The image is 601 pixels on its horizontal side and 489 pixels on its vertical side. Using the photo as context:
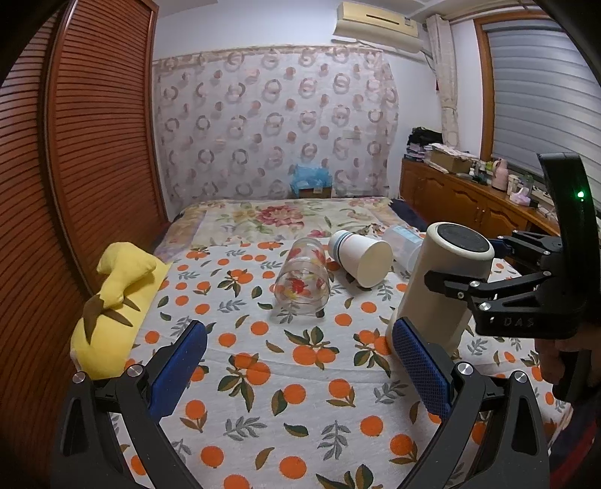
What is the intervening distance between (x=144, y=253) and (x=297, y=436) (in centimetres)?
55.2

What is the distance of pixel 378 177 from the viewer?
2.16 metres

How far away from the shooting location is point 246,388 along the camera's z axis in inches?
7.55

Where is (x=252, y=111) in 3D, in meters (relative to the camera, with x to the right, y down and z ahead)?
(-0.418, -1.282, 1.753)

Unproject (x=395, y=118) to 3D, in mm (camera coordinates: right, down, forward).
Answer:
(960, -1371, 1874)

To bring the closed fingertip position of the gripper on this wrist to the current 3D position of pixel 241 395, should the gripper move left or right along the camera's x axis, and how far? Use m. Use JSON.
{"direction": "left", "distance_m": 0.055}

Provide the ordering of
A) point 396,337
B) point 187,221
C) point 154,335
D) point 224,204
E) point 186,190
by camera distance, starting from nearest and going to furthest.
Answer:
1. point 396,337
2. point 154,335
3. point 187,221
4. point 224,204
5. point 186,190

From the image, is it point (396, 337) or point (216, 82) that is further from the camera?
point (216, 82)

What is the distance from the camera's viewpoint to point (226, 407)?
0.562ft

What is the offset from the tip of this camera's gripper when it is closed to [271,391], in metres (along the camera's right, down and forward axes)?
(-0.026, 0.093, 0.059)

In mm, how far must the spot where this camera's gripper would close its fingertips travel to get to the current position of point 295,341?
129

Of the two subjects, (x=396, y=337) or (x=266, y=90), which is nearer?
(x=396, y=337)

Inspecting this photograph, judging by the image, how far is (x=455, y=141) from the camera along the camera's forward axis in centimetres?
164.0

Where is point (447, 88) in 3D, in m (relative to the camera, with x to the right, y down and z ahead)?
(1.414, -1.591, 1.422)

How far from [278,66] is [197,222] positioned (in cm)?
161.2

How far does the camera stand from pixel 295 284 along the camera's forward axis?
0.29 metres

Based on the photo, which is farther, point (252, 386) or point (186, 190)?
point (186, 190)

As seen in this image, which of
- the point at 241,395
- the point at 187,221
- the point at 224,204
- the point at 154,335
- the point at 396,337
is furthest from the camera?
the point at 224,204

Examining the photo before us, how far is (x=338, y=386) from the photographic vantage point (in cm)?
19.4

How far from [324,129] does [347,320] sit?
2.08 metres

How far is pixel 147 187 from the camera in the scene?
3.188ft

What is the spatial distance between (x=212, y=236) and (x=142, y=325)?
2.676 feet

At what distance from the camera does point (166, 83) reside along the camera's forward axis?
1423mm

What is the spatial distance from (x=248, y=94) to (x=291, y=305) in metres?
2.07

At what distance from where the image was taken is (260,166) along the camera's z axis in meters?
2.02

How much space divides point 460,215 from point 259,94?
194.9 centimetres

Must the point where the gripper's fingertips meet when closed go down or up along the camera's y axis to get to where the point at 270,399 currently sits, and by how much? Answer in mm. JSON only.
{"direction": "down", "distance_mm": 97}
